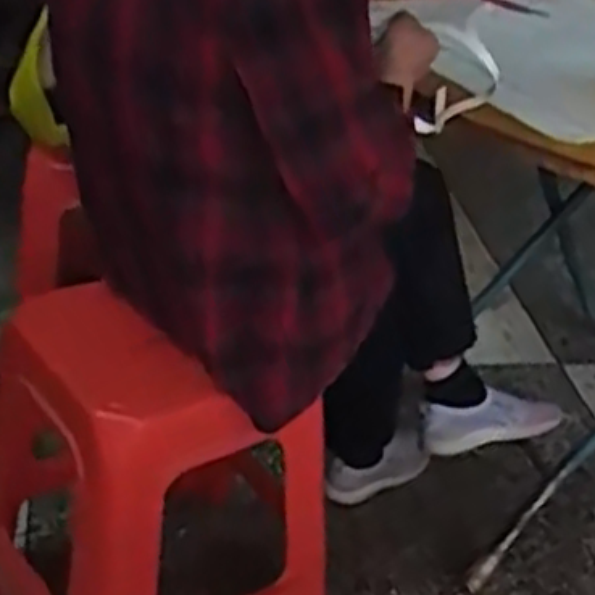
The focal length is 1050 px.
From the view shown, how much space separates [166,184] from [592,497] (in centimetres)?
108.3

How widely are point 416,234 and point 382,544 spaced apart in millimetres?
546

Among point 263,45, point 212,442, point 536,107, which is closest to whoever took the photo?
point 263,45

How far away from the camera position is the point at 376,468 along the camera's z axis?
1.68 m

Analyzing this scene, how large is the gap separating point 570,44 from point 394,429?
25.58 inches

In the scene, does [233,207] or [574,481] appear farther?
[574,481]

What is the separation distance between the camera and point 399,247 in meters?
1.49

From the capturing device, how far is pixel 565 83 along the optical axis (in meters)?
1.35

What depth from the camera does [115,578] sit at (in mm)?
1219

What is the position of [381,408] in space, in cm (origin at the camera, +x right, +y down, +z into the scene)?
(13.3, 17.6, 164.4)

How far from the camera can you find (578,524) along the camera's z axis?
170.5 cm

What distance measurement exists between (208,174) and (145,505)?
1.370 ft

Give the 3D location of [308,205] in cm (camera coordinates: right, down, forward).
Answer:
(1.2, -8.8, 101.1)

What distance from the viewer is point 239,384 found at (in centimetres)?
114.6

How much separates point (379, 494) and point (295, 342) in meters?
0.69

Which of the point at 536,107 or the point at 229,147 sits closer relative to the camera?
the point at 229,147

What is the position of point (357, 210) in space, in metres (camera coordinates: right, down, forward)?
(0.058, -0.084, 1.018)

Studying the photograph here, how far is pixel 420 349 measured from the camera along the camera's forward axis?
62.48 inches

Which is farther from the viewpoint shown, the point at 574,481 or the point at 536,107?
the point at 574,481

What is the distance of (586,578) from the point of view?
160.5cm

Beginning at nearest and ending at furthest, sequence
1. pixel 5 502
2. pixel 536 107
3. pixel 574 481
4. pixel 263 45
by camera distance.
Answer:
pixel 263 45, pixel 536 107, pixel 5 502, pixel 574 481

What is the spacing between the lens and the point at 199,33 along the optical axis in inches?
36.83

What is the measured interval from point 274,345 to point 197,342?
8.5 cm
